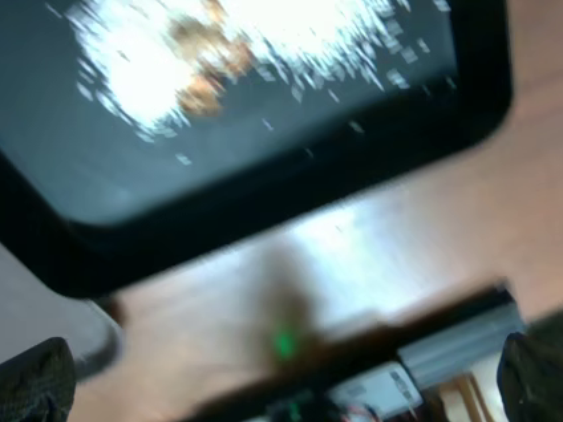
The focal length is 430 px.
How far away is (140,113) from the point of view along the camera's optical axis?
0.23 metres

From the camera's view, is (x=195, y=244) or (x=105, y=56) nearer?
(x=105, y=56)

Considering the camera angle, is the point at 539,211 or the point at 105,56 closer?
the point at 105,56

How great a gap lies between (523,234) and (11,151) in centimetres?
34.9

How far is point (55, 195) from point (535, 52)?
0.29 m

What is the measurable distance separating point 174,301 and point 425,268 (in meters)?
0.19

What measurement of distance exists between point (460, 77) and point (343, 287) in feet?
0.56

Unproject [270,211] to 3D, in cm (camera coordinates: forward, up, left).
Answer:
(24.8, 0.0, 0.7)

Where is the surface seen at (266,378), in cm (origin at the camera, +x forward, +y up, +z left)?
(38.8, -15.2, 1.4)

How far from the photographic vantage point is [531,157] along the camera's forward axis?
0.939 ft

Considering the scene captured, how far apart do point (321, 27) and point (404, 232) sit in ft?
0.52

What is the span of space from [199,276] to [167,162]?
0.09 meters

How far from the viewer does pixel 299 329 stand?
356 millimetres

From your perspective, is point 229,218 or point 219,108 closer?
point 219,108

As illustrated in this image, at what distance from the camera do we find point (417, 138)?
0.25m

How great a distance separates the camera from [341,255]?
314 mm

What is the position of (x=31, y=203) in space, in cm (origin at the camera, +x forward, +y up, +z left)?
(24.7, 0.4, 14.5)

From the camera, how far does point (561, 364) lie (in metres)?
0.07

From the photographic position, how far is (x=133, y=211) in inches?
10.55

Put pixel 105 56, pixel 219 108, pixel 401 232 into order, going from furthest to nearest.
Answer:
pixel 401 232 > pixel 219 108 > pixel 105 56

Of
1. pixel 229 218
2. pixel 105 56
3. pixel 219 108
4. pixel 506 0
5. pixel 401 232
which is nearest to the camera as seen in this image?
pixel 506 0

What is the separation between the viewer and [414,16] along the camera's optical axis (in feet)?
0.73

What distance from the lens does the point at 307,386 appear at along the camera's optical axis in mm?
372
